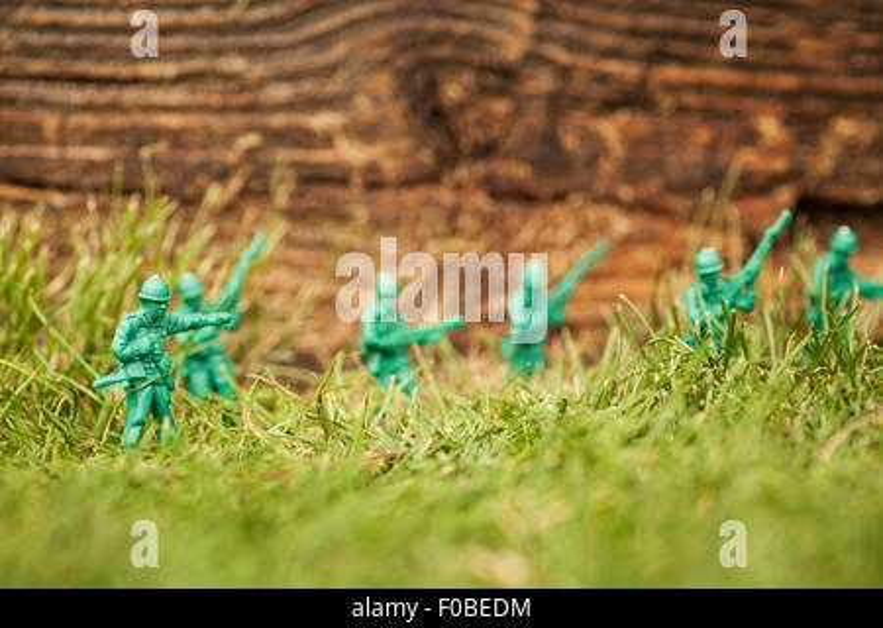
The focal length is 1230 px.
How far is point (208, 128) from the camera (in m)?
0.53
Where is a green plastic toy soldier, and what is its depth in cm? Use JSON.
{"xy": [150, 360], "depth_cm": 36.3}
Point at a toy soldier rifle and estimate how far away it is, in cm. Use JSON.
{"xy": [413, 336], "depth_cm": 42.2}
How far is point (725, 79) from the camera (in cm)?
52.1
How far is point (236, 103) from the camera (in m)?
0.53
